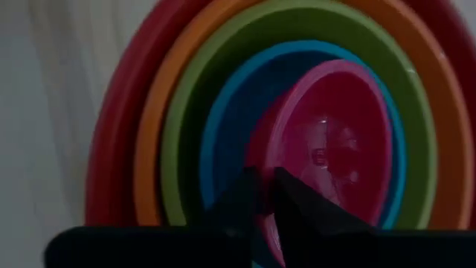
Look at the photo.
(1) Please say which way the red bowl seen at x=323, y=135 must be moved horizontally for it to be centred in this photo.
Solution: Left
(2) Moving the red bowl seen at x=323, y=135 toward the blue bowl seen at x=270, y=73: up or down, as seen in the picture?
Solution: Up
